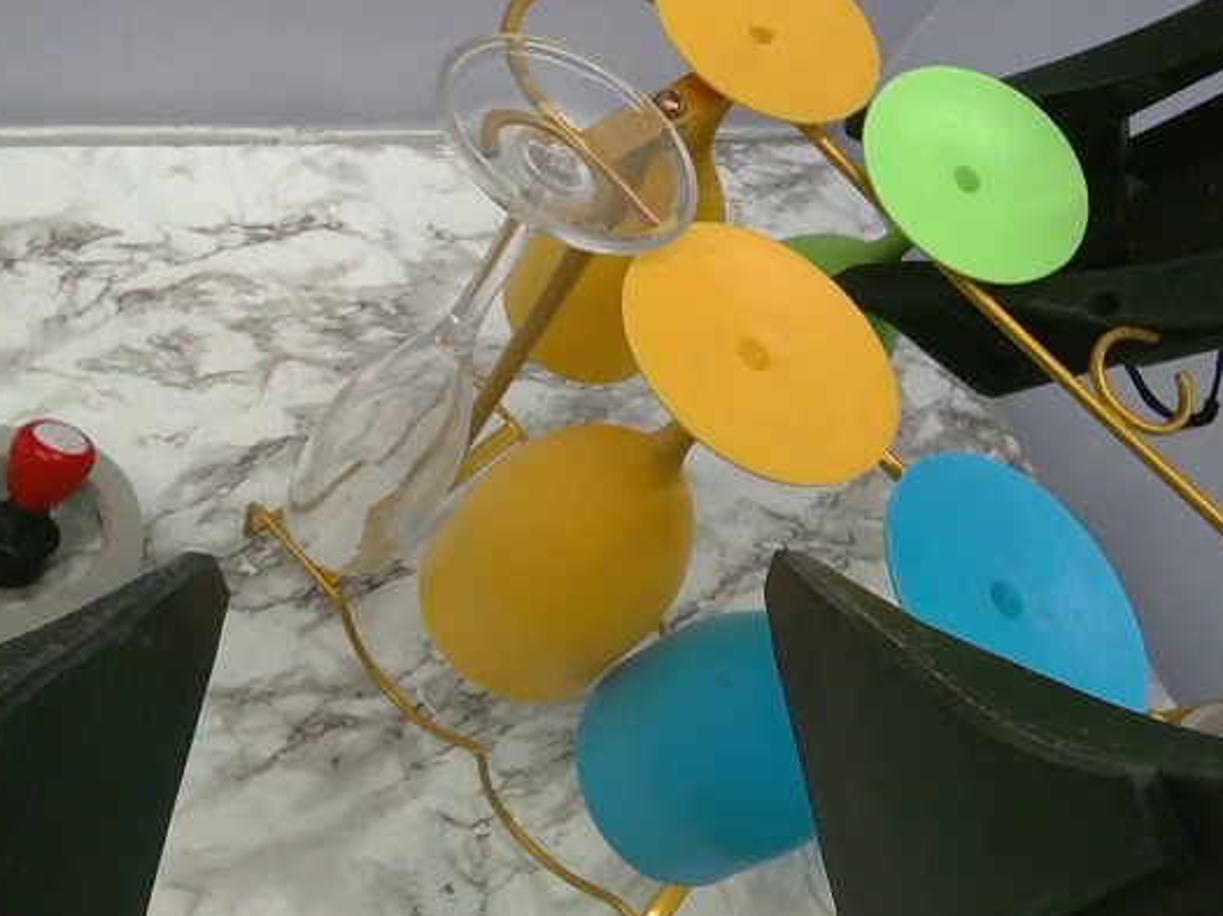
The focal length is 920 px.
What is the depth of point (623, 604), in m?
0.283
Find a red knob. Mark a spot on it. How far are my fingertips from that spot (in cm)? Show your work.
Where the fingertips would meet: pixel (495, 572), depth: about 14.9 cm
Red knob: pixel (50, 462), depth: about 40.3 cm
Ahead = object depth - fingertip depth = 40.3 - 14.9 = 25.4 cm
Right of the fingertips: about -21.0 cm
Down from the fingertips: about -1.6 cm
Total distance = sqrt(ahead^2 + right^2 + down^2) = sqrt(25.4^2 + (-21.0)^2 + (-1.6)^2) = 33.0 cm
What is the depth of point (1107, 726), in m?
0.078
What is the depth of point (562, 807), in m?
0.491
